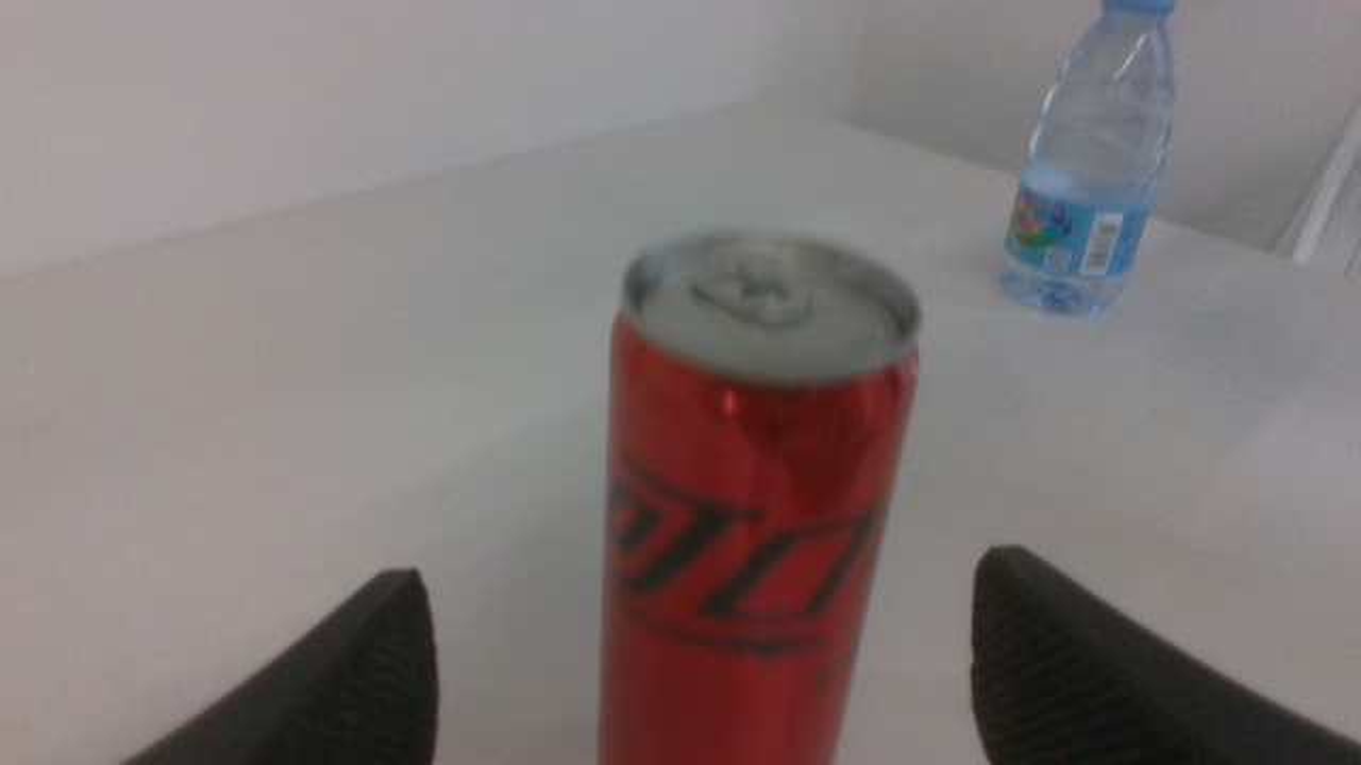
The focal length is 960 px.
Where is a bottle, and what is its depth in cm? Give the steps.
Position in the image: (1098, 141)
Opposite edges: (1034, 135), (1161, 169)
Apparent size = √((1161 - 1034)² + (169 - 135)²) = 131 px
Real size ≈ 5.9 cm
Distance = focal length · real size / apparent size = 960 · 5.9 / 131 = 43.2 cm
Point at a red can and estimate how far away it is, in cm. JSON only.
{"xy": [762, 617], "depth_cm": 22.8}
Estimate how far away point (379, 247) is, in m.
0.53
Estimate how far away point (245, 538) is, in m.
0.32
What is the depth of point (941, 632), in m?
0.30
